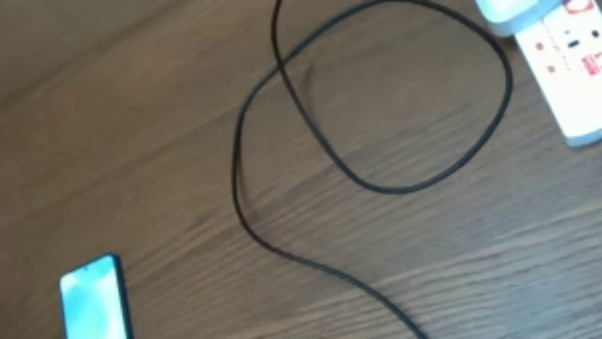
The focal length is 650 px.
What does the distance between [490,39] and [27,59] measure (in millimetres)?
517

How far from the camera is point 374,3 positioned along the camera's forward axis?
628mm

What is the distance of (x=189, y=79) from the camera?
2.283 feet

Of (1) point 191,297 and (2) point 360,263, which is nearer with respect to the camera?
(2) point 360,263

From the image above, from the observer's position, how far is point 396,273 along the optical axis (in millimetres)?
531

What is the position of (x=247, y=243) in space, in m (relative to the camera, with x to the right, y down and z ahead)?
(-0.049, 0.069, 0.601)

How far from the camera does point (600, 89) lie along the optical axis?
1.591ft

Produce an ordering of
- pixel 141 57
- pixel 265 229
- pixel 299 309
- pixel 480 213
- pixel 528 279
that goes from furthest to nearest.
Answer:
pixel 141 57
pixel 265 229
pixel 299 309
pixel 480 213
pixel 528 279

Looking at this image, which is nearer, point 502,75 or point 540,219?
point 540,219

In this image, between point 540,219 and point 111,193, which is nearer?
point 540,219

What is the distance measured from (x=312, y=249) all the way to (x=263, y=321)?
0.252 feet

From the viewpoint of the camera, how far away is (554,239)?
0.488 m

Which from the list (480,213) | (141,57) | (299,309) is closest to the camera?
(480,213)

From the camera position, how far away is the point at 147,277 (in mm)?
636

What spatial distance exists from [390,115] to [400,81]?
0.109 feet

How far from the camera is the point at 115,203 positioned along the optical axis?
68.5cm

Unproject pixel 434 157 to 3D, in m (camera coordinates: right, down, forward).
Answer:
(0.113, -0.009, 0.551)

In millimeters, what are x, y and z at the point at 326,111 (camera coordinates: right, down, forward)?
(24, -53, 611)

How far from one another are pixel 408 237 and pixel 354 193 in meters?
0.065

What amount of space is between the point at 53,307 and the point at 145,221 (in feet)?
0.455

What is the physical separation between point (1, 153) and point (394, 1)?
1.627 feet

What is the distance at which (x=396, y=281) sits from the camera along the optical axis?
529mm

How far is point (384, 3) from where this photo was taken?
24.49 inches
